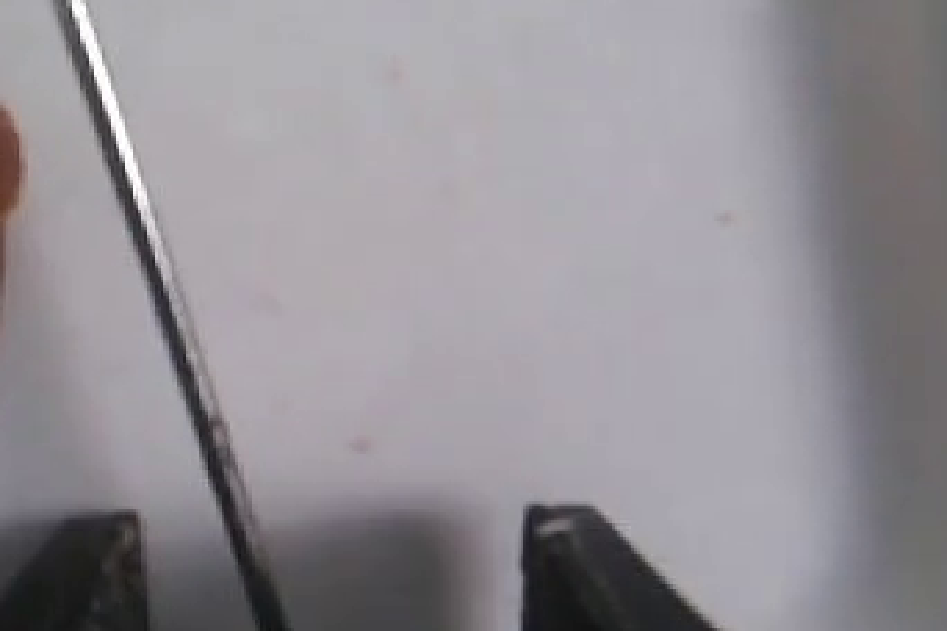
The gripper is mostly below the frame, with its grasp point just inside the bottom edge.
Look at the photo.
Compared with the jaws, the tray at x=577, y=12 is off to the right.
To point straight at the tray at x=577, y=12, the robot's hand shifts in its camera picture up.
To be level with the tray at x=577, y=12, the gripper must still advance 0.012 m.
